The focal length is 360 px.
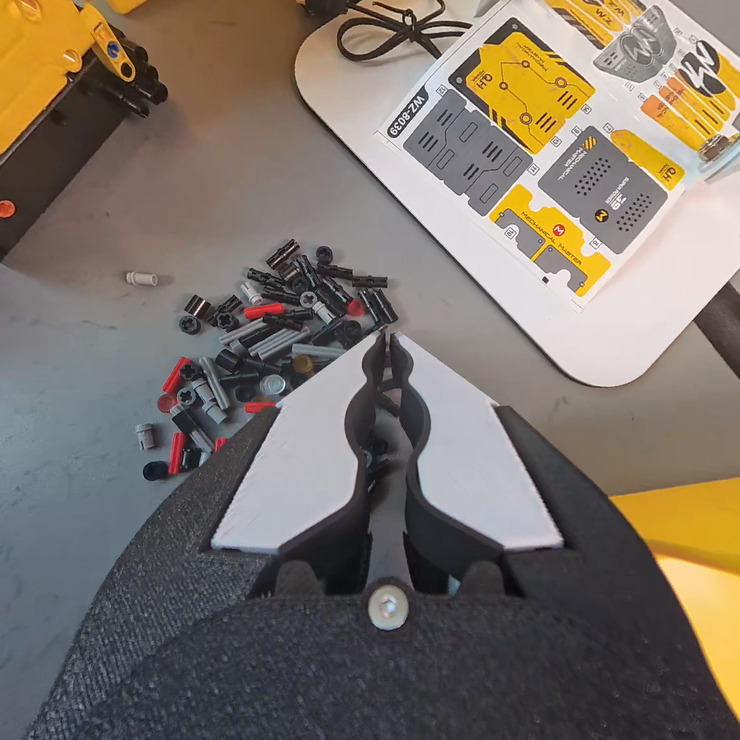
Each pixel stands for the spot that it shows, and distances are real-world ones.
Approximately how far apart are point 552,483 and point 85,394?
0.174m

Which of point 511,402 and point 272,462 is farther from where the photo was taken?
point 511,402

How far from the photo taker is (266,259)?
0.168 meters

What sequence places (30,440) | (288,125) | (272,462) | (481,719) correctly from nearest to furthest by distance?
(481,719), (272,462), (30,440), (288,125)

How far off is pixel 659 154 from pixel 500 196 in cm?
8.3

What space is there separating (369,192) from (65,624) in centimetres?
21.4

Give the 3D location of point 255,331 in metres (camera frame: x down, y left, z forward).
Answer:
(-0.016, 0.047, 0.158)

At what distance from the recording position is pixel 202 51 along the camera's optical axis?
18.2 cm

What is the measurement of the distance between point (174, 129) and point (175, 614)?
19.9 centimetres

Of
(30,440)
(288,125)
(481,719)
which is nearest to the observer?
(481,719)

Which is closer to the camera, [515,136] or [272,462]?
[272,462]

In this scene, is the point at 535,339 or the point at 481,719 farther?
the point at 535,339

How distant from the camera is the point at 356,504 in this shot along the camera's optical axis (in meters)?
0.071

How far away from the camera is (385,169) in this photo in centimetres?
17.2

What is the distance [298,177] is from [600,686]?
0.194m

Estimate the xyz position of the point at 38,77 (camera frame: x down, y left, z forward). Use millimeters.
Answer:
(-99, 111, 132)

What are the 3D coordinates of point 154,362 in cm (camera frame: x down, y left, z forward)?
(-0.3, 8.9, 15.9)

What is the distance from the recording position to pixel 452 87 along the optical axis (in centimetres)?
16.9

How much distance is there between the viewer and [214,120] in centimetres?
17.7

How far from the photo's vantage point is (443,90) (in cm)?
17.0

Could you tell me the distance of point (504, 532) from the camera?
0.064 m

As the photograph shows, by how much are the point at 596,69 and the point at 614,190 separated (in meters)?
0.066

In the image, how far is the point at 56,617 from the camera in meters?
0.143
